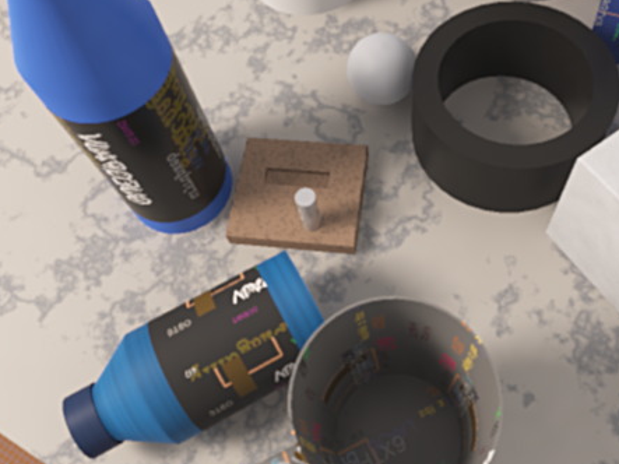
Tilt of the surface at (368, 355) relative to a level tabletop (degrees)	85
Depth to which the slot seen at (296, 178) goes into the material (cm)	0.3
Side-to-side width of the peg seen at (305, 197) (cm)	1.0
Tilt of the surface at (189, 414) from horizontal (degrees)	58
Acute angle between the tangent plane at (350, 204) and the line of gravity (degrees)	90
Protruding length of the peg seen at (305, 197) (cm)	3.0
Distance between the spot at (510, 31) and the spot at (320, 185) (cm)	13.0
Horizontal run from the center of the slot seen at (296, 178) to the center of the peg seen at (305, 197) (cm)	2.9
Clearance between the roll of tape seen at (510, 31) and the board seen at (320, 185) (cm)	2.5
